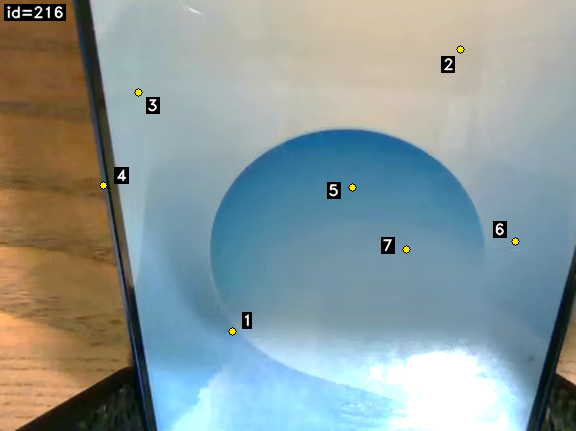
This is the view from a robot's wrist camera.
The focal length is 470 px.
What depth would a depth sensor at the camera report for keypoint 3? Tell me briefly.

Measured from the camera, keypoint 3 is 7 cm away.

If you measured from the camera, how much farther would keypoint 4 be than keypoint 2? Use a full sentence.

The additional distance from the camera to keypoint 4, beyond keypoint 2, is 2 cm.

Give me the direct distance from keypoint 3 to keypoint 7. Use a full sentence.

Taking depth into account, keypoint 3 and keypoint 7 are 5 cm apart.

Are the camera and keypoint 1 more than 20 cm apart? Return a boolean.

false

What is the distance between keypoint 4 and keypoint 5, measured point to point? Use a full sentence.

The real-world distance between keypoint 4 and keypoint 5 is approximately 4 cm.

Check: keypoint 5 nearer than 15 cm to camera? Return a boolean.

true

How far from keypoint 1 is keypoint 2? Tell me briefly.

From keypoint 2 to keypoint 1 it is 6 cm.

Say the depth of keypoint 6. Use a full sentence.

From where the picture was taken, keypoint 6 is about 7 cm away.

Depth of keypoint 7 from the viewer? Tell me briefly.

The depth at keypoint 7 is 7 cm.

